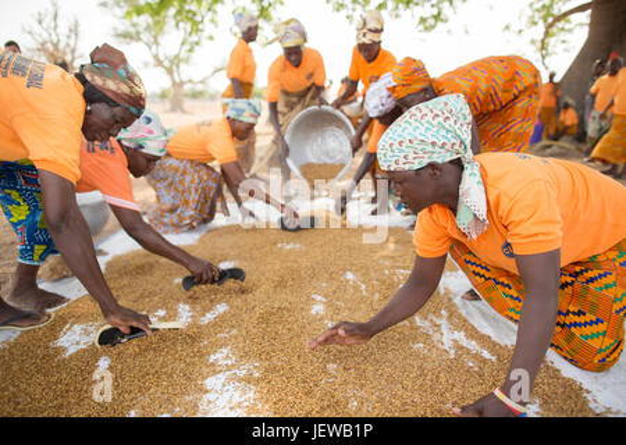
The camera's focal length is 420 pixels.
From this photo, how wide is the metal bowl @ 319,139 in m? Digits only.
Answer: 0.53
I'm about to grab the white patterned head wrap @ 440,146. How wide is it in m? Digits only.
Answer: 0.23
wondering how long the black plastic scoop @ 135,333 is
Measure in m. Digits only.
Answer: 0.28
